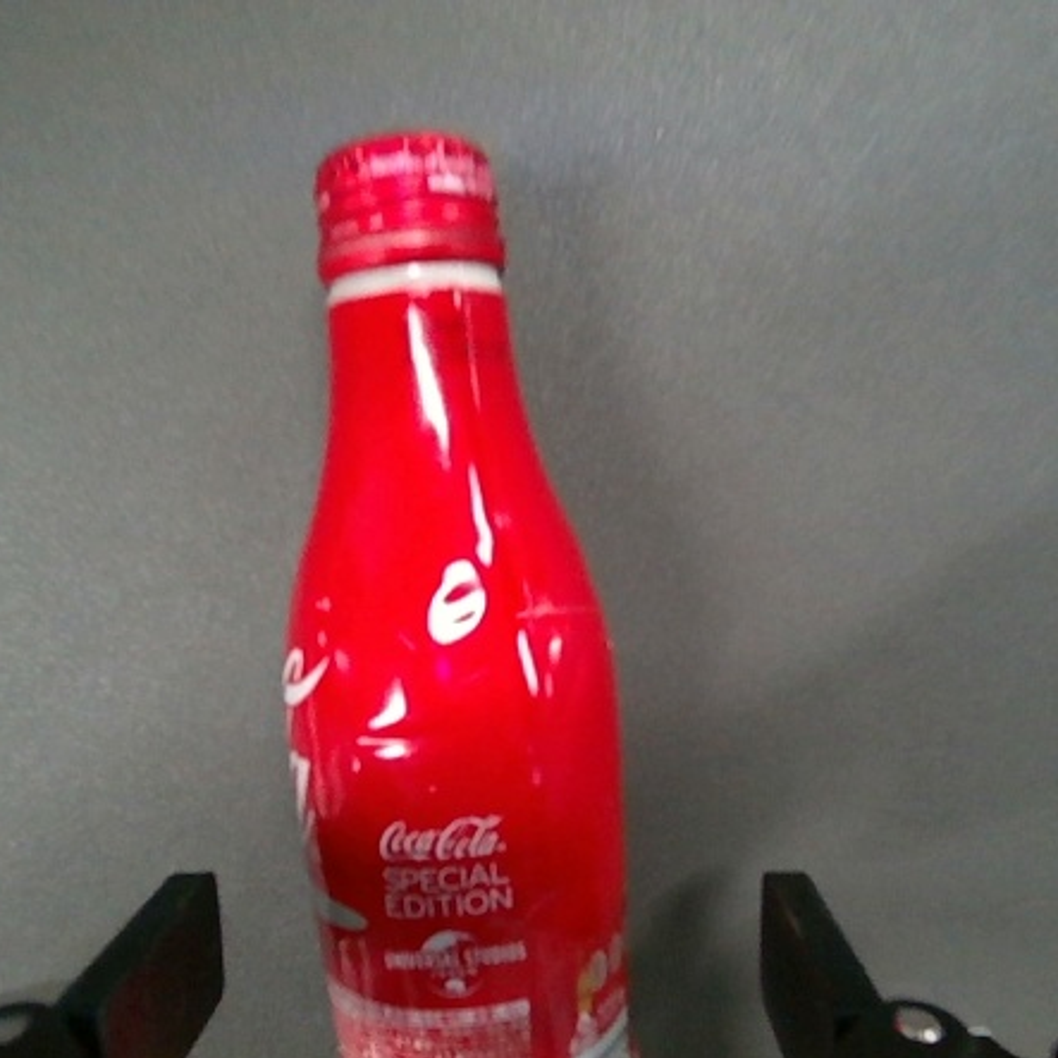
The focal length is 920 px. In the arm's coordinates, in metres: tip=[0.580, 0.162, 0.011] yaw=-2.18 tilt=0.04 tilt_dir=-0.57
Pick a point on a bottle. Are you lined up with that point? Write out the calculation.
Bottle: pixel (450, 703)
Where the gripper would land: (480, 890)
Error right in the picture ≈ -0.001 m
Error up in the picture ≈ 0.041 m
Picture right, in the arm's axes = (cos(yaw), sin(yaw)) = (cos(-2.18), sin(-2.18)) = (-0.572, -0.820)
Picture up, in the arm's axes = (-sin(yaw), cos(yaw)) = (0.820, -0.572)
Move = error right × picture right + error up × picture up = -0.001 × (-0.572, -0.820) + 0.041 × (0.820, -0.572) = (0.034, -0.023) m
New position = tip + move = (0.580, 0.162) + (0.034, -0.023) = (0.614, 0.139) m
Length of the move = √(0.034² + (-0.023)²) = 0.041 m
Lined up (within 0.02 m)? 0.041 ≥ 0.02, so no
